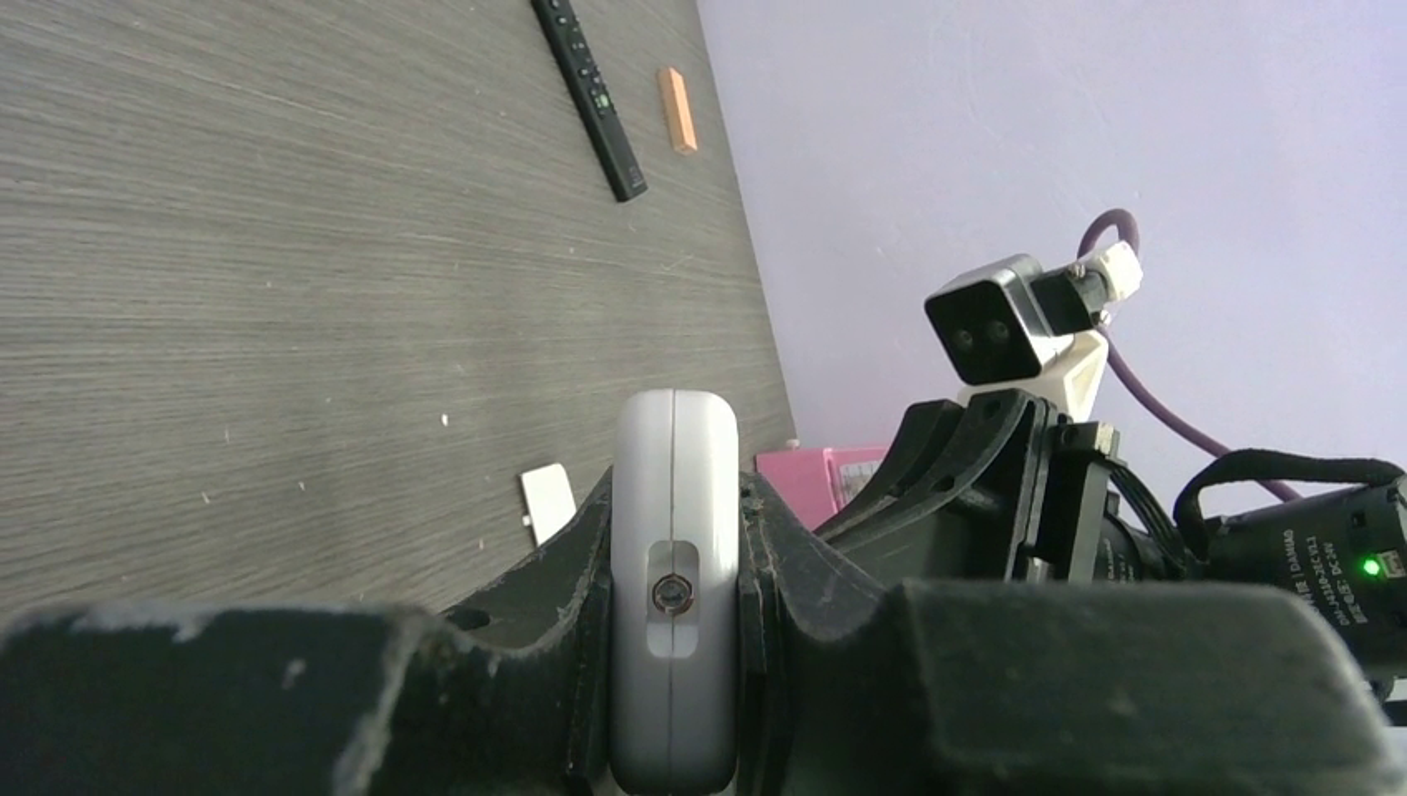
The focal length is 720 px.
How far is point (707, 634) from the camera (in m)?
0.085
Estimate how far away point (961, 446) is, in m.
0.231
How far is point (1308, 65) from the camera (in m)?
0.629
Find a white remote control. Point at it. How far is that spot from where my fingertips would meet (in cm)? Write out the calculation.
Where the fingertips would meet: pixel (687, 488), depth ≈ 14.9 cm
White remote control: pixel (676, 431), depth ≈ 9.2 cm
Ahead = object depth − fingertip depth = 9.2 − 14.9 = -5.7 cm
Right of the fingertips ≈ 0.0 cm
Down from the fingertips ≈ -1.4 cm
Distance = √(ahead² + right² + down²) = √((-5.7)² + 0.0² + (-1.4)²) = 5.9 cm
